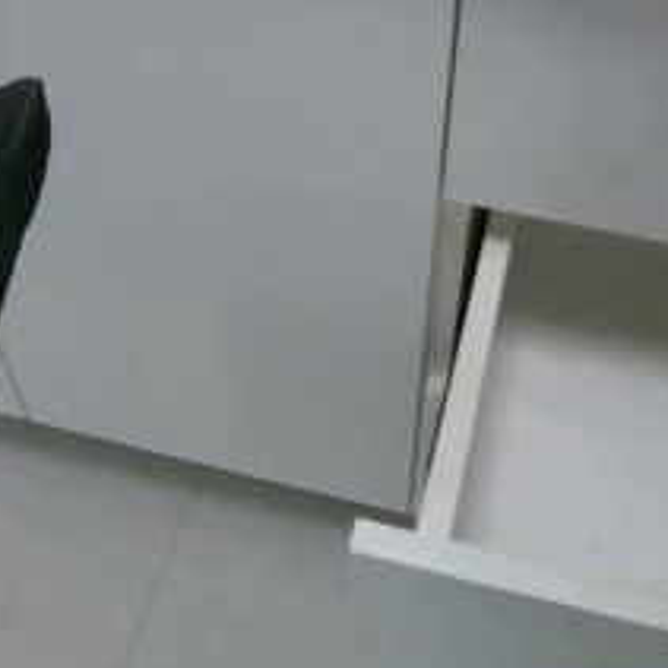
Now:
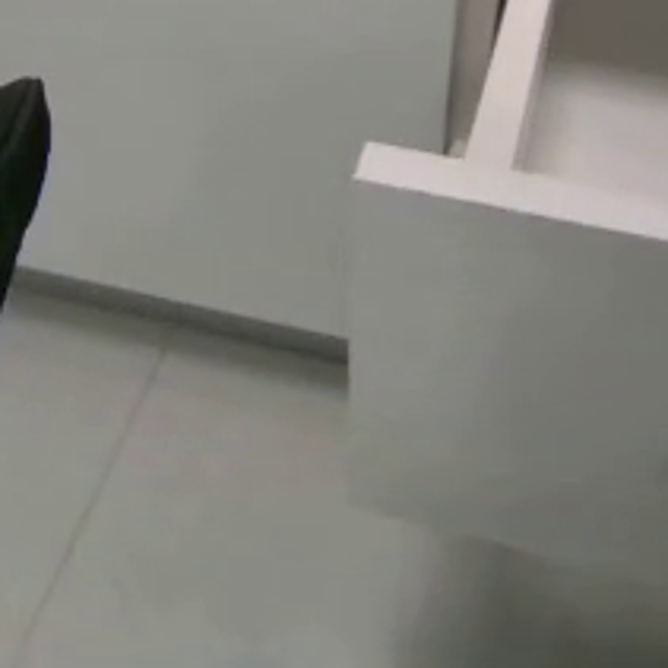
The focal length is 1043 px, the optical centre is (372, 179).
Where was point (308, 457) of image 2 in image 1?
[312, 588]
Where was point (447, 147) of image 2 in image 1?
[421, 386]
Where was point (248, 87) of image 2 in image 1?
[267, 339]
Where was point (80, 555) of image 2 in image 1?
out of view
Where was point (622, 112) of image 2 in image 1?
[554, 369]
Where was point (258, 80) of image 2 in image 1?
[275, 336]
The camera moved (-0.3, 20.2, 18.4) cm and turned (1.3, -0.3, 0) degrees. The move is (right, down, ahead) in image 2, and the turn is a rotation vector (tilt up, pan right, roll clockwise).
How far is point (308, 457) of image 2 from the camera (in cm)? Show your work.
In image 1: (312, 588)
Lens distortion: small
Without the rotation = (312, 588) rotated by (-1.3, 0.3, 0) degrees = (317, 615)
Disparity in y = 615 - 457 = 158 px
Pixels from centre = 615 - 179 = 436 px
Depth = (focal length * move down - pixels from centre * move ahead) / disparity = (1043 * 20.2 - 436 * 18.4) / 158 = (21068.6 - 8022.4) / 158 = 13046.2 / 158 = 82.6 cm
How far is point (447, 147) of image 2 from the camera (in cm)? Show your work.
In image 1: (421, 386)
Lens distortion: small
Without the rotation = (421, 386) rotated by (-1.3, 0.3, 0) degrees = (427, 411)
Disparity in y = 411 - 147 = 264 px
Pixels from centre = 411 - 179 = 232 px
Depth = (focal length * move down - pixels from centre * move ahead) / disparity = (1043 * 20.2 - 232 * 18.4) / 264 = (21068.6 - 4268.8) / 264 = 16799.8 / 264 = 63.6 cm
